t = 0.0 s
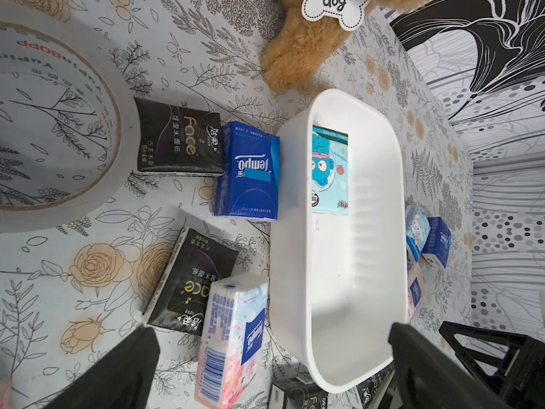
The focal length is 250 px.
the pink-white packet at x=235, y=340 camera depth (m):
0.170
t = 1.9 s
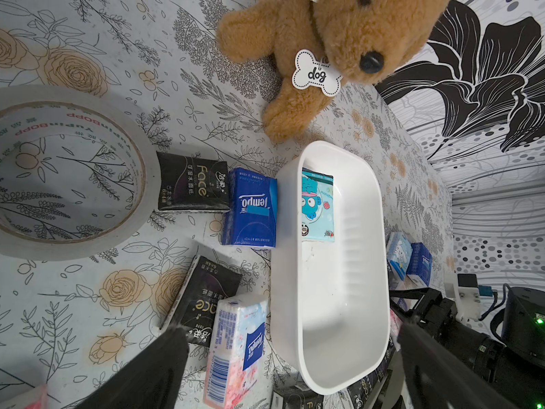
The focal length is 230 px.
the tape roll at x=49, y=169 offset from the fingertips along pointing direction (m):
0.096
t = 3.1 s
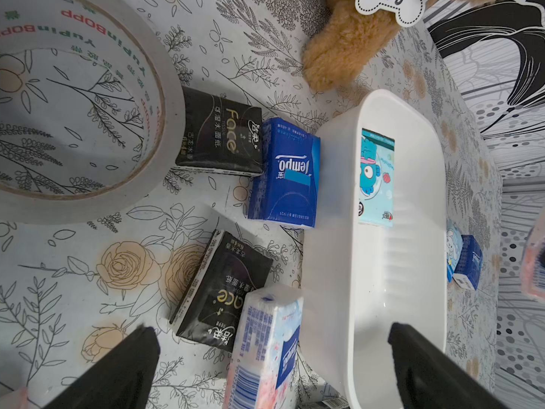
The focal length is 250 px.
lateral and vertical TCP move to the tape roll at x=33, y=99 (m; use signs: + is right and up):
(-0.121, 0.070)
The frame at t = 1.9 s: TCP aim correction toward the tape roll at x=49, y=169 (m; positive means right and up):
(-0.171, 0.035)
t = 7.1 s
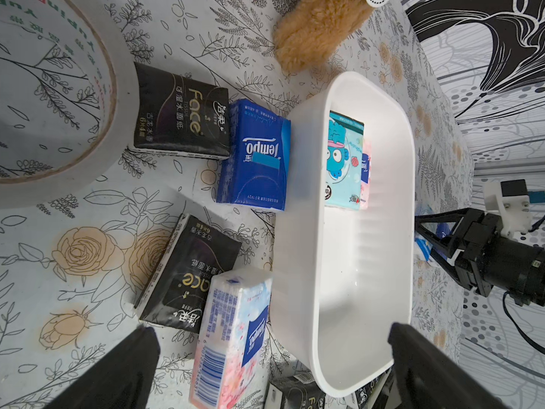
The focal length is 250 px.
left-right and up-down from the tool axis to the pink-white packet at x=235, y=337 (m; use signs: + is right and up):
(-0.020, -0.054)
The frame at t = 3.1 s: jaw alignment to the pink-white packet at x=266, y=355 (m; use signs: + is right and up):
(-0.001, -0.059)
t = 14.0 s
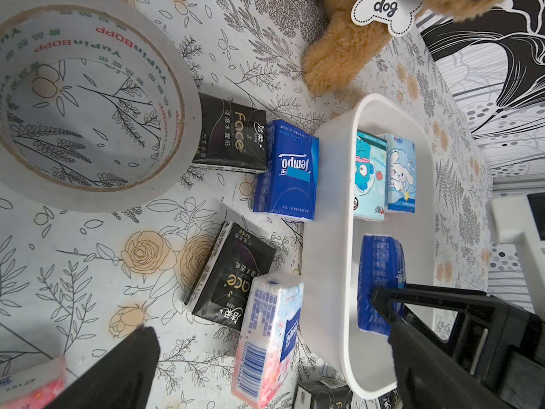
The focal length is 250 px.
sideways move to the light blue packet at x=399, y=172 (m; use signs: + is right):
0.132
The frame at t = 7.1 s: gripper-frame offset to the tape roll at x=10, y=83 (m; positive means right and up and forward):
(-0.131, 0.076, 0.075)
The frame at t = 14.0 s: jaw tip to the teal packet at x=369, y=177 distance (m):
0.169
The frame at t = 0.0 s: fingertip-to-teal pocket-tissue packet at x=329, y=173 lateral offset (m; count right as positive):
0.054
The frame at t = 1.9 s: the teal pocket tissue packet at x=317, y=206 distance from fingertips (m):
0.166
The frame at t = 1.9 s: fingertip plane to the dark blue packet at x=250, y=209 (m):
0.144
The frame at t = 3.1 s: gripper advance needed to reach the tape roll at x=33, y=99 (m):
0.075
